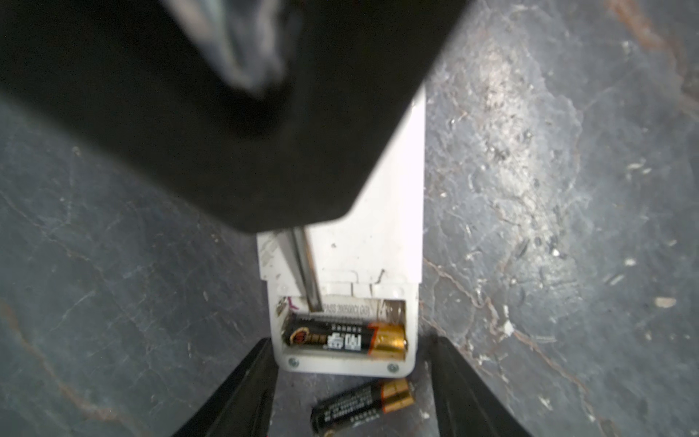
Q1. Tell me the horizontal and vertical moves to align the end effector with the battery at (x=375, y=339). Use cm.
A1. Right 0.8 centimeters, up 1.3 centimeters.

